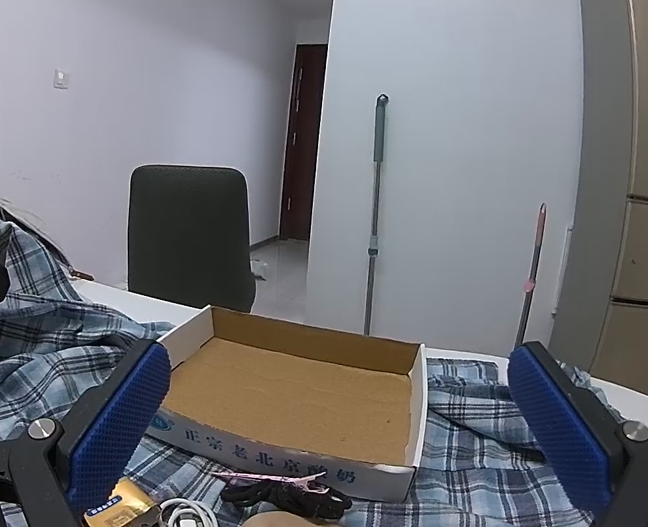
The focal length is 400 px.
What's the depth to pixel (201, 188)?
1.08 m
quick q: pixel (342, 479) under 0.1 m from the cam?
no
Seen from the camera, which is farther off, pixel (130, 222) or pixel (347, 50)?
pixel (347, 50)
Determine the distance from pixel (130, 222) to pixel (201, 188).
0.26 m
